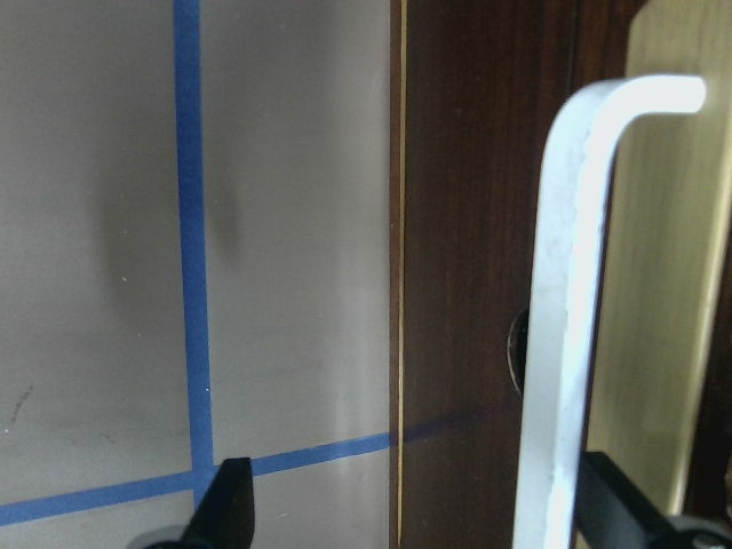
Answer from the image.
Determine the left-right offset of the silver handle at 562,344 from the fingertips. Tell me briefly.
Close to 3.1 cm right.

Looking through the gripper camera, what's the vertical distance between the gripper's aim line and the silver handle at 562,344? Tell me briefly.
Should be 4.6 cm up.

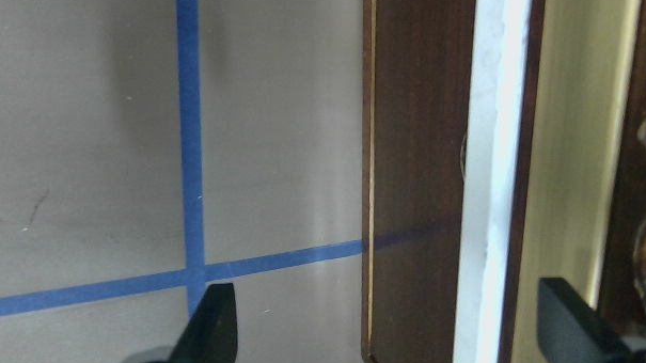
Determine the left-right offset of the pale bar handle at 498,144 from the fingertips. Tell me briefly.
Close to 2.9 cm right.

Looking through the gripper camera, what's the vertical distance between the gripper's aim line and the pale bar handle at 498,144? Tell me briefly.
Should be 5.2 cm up.

